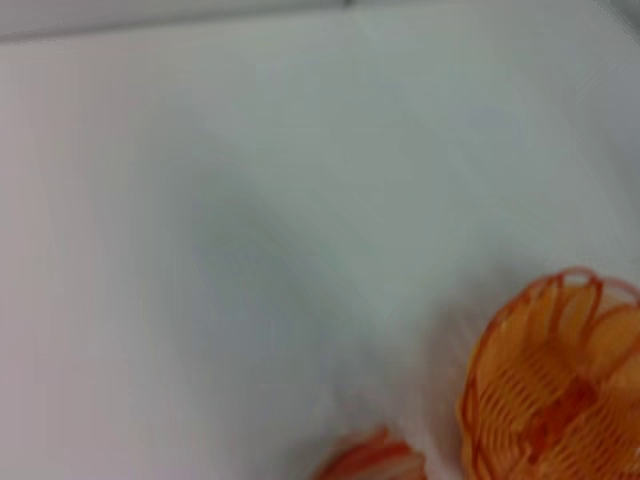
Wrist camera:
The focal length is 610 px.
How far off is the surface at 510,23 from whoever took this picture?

The surface at 510,23 sits about 58.2 centimeters away.

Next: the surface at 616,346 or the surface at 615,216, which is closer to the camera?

The surface at 616,346 is in front.

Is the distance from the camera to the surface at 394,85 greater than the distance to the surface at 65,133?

Yep.

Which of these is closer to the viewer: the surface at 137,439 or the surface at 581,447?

The surface at 137,439, I think.

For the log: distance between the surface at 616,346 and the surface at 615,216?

Straight line: 16.3 centimeters.

